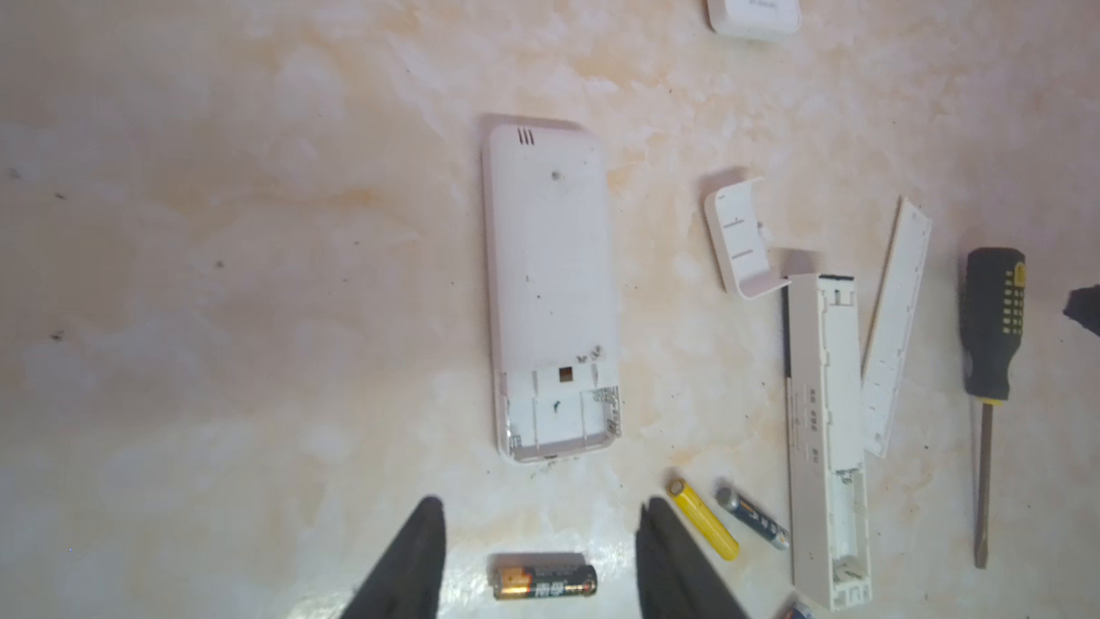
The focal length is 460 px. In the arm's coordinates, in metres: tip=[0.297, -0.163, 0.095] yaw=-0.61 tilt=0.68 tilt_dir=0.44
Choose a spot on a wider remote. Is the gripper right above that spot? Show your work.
Wider remote: at (551, 294)
Where the gripper would land: (446, 429)
Gap right in the picture ≈ 0.037 m
Gap up in the picture ≈ 0.049 m
Picture right, in the arm's axes = (cos(yaw), sin(yaw)) = (cos(-0.61), sin(-0.61)) = (0.820, -0.573)
Picture up, in the arm's axes = (-sin(yaw), cos(yaw)) = (0.573, 0.820)
Move = gap right × picture right + gap up × picture up = 0.037 × (0.820, -0.573) + 0.049 × (0.573, 0.820) = (0.058, 0.019) m
New position = tip + move = (0.297, -0.163) + (0.058, 0.019) = (0.355, -0.144) m
Length of the move = √(0.058² + 0.019²) = 0.061 m
Lined up (within 0.02 m)? 0.061 ≥ 0.02, so no
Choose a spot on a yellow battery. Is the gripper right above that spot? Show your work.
Yellow battery: at (702, 518)
Where the gripper would land: (446, 429)
Gap right in the picture ≈ 0.116 m
Gap up in the picture ≈ -0.045 m
Picture right, in the arm's axes = (cos(yaw), sin(yaw)) = (cos(-0.61), sin(-0.61)) = (0.820, -0.573)
Picture up, in the arm's axes = (-sin(yaw), cos(yaw)) = (0.573, 0.820)
Move = gap right × picture right + gap up × picture up = 0.116 × (0.820, -0.573) + (-0.045) × (0.573, 0.820) = (0.069, -0.103) m
New position = tip + move = (0.297, -0.163) + (0.069, -0.103) = (0.366, -0.266) m
Length of the move = √(0.069² + (-0.103)²) = 0.124 m
Lined up (within 0.02 m)? 0.124 ≥ 0.02, so no
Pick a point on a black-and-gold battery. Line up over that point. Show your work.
Black-and-gold battery: at (544, 582)
Where the gripper would land: (446, 429)
Gap right in the picture ≈ 0.038 m
Gap up in the picture ≈ -0.056 m
Picture right, in the arm's axes = (cos(yaw), sin(yaw)) = (cos(-0.61), sin(-0.61)) = (0.820, -0.573)
Picture up, in the arm's axes = (-sin(yaw), cos(yaw)) = (0.573, 0.820)
Move = gap right × picture right + gap up × picture up = 0.038 × (0.820, -0.573) + (-0.056) × (0.573, 0.820) = (-0.001, -0.068) m
New position = tip + move = (0.297, -0.163) + (-0.001, -0.068) = (0.296, -0.231) m
Length of the move = √((-0.001)² + (-0.068)²) = 0.068 m
Lined up already (within 0.02 m)? 0.068 ≥ 0.02, so no
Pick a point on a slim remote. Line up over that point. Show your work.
Slim remote: at (826, 435)
Where the gripper would land: (446, 429)
Gap right in the picture ≈ 0.181 m
Gap up in the picture ≈ -0.013 m
Picture right, in the arm's axes = (cos(yaw), sin(yaw)) = (cos(-0.61), sin(-0.61)) = (0.820, -0.573)
Picture up, in the arm's axes = (-sin(yaw), cos(yaw)) = (0.573, 0.820)
Move = gap right × picture right + gap up × picture up = 0.181 × (0.820, -0.573) + (-0.013) × (0.573, 0.820) = (0.141, -0.114) m
New position = tip + move = (0.297, -0.163) + (0.141, -0.114) = (0.438, -0.277) m
Length of the move = √(0.141² + (-0.114)²) = 0.181 m
Lined up already (within 0.02 m)? 0.181 ≥ 0.02, so no
